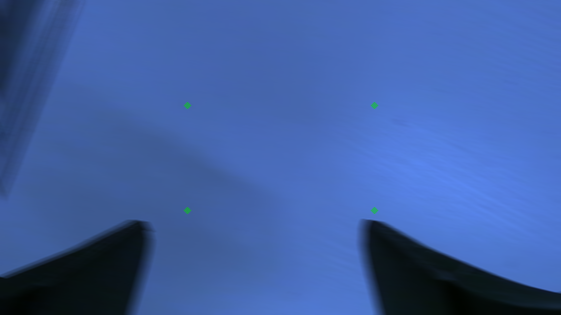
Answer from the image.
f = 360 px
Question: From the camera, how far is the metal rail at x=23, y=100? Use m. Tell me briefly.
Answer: Close to 0.276 m.

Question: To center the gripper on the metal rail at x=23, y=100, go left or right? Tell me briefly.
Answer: Going by the photo, left.

